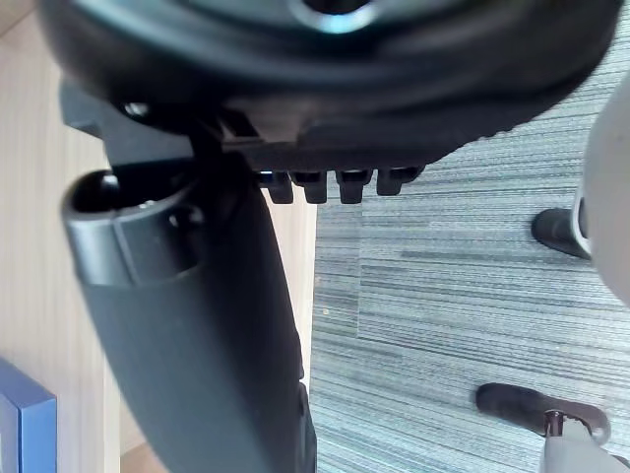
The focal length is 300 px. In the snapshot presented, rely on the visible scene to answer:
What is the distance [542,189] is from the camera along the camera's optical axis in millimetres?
512

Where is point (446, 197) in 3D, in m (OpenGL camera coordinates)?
(0.245, 0.085, -0.585)

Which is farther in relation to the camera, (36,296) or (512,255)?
(512,255)

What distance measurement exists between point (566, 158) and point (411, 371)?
0.481 m

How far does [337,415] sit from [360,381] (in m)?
0.107

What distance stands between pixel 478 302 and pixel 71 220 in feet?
2.030

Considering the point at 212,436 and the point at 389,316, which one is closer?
the point at 212,436

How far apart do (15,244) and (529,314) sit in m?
0.826

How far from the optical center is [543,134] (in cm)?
51.3

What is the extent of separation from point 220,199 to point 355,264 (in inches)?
24.66

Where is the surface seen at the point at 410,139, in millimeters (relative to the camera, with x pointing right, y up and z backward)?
(19, 22, -63)

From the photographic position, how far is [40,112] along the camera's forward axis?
38.9 centimetres

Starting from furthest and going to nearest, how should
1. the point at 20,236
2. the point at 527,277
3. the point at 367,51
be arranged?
the point at 527,277
the point at 20,236
the point at 367,51

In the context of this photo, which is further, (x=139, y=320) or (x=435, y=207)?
(x=435, y=207)

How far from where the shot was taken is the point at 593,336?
0.477 metres

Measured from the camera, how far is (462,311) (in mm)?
569

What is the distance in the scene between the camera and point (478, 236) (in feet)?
1.827

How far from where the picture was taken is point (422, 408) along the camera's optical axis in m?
0.599

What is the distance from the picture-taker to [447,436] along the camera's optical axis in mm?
577

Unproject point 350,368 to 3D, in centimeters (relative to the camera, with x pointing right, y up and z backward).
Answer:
(6.5, -28.9, -67.4)

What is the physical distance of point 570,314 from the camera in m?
0.492

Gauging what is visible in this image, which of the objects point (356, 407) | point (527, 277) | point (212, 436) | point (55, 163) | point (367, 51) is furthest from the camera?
point (356, 407)

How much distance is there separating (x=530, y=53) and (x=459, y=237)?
0.578m
